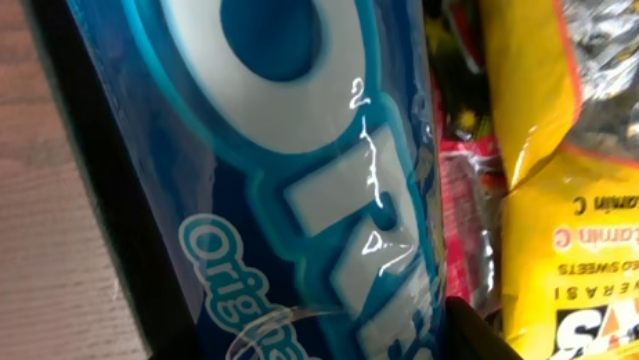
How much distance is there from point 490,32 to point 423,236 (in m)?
0.063

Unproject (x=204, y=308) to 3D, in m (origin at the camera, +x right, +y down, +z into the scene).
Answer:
(-0.016, 0.018, 0.065)

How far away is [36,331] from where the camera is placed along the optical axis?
181 millimetres

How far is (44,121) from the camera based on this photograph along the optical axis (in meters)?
0.160

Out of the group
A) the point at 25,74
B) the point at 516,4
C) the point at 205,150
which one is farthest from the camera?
the point at 25,74

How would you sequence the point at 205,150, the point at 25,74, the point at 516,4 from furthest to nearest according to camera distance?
the point at 25,74 > the point at 516,4 > the point at 205,150

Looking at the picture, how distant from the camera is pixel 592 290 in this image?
0.114 metres

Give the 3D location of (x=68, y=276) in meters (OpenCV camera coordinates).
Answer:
(-0.096, 0.037, 0.175)

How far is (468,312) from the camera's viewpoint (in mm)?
84

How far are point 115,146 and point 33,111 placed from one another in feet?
0.096

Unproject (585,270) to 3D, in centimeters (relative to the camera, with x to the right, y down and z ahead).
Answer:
(6.8, 2.3, 11.3)

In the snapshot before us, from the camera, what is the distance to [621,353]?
13.0cm

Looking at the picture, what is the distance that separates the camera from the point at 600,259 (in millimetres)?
113

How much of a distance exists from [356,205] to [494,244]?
77mm

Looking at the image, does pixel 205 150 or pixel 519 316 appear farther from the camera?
pixel 519 316

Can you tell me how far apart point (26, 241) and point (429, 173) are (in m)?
0.163

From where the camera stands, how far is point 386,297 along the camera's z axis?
6.7 centimetres

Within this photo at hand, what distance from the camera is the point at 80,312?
18.0 centimetres

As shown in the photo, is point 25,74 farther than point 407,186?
Yes

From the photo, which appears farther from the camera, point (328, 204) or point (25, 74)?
point (25, 74)

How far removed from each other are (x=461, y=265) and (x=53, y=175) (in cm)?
14.4

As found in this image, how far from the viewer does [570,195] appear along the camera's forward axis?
0.366 feet

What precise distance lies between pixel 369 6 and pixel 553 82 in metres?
0.065
